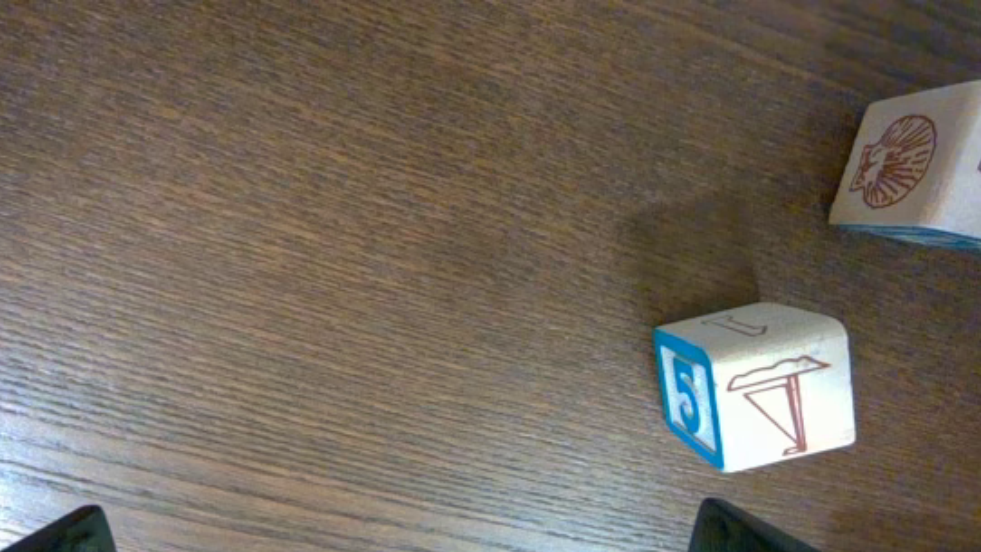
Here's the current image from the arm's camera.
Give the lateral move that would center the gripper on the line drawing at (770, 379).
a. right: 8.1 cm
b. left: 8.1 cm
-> a
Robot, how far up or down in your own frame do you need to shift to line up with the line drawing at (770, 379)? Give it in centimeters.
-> up: 0.5 cm
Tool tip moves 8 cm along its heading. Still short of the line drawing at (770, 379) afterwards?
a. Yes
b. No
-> b
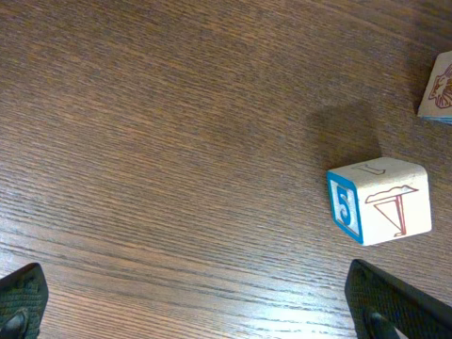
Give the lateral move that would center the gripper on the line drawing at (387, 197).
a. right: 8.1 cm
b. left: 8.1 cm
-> a
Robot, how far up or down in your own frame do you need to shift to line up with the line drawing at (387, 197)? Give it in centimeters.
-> up: 0.5 cm
